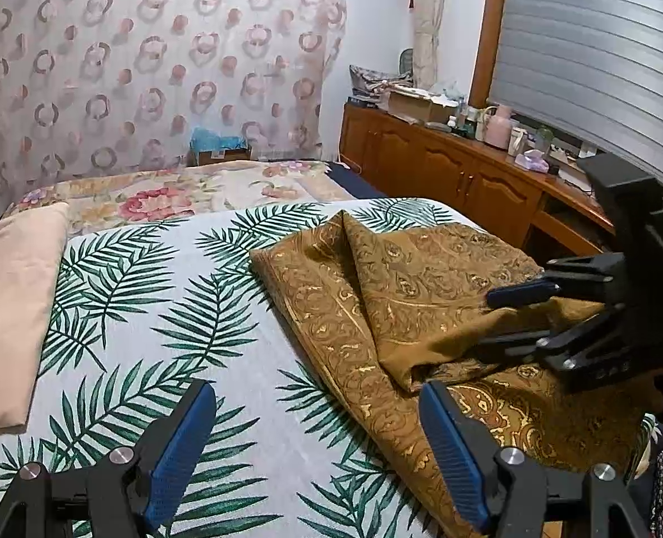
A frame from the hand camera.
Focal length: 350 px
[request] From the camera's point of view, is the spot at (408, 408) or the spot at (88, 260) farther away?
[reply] The spot at (88, 260) is the more distant one.
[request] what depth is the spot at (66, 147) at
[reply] I'd say 1335 mm.
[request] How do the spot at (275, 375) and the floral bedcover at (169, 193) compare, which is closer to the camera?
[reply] Going with the spot at (275, 375).
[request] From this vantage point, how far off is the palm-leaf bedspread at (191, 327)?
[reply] Its depth is about 227 mm.
